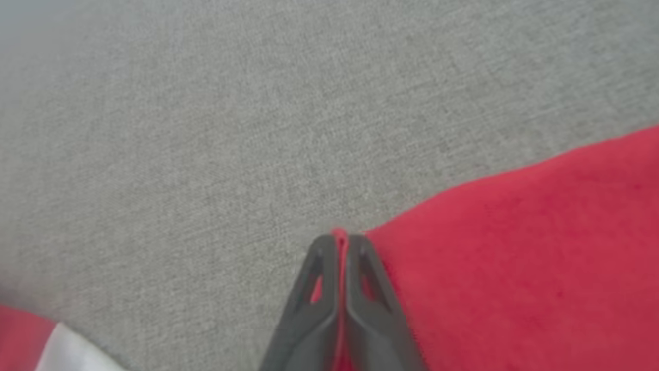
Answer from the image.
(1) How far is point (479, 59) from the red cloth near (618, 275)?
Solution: 3.0 inches.
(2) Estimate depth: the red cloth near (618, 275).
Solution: 3.4 inches.
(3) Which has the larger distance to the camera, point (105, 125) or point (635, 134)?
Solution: Point (105, 125).
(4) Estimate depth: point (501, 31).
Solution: 5.3 inches.
